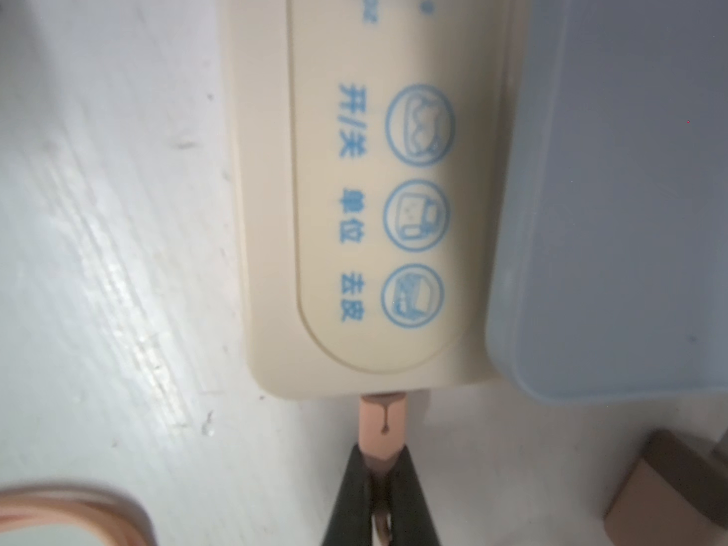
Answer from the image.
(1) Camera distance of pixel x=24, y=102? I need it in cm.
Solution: About 6.3 cm
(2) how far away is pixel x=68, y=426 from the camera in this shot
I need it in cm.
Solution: About 8.2 cm
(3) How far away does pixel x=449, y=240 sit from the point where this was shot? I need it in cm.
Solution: About 6.4 cm
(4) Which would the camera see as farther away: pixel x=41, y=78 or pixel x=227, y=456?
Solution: Pixel x=227, y=456
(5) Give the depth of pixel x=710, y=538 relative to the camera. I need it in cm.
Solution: About 9.8 cm
